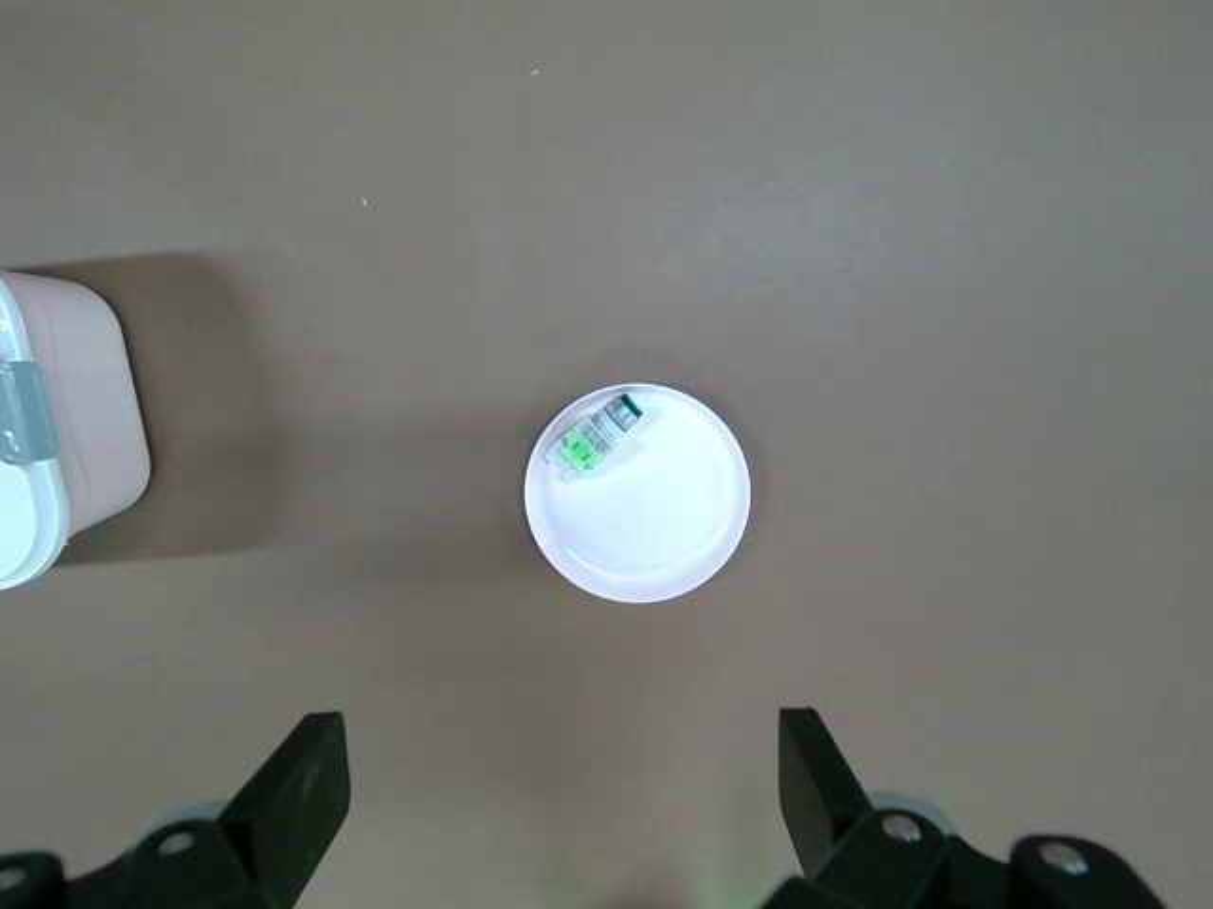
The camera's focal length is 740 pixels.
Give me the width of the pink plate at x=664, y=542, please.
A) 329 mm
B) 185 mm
B
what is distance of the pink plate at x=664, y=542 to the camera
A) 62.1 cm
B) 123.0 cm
A
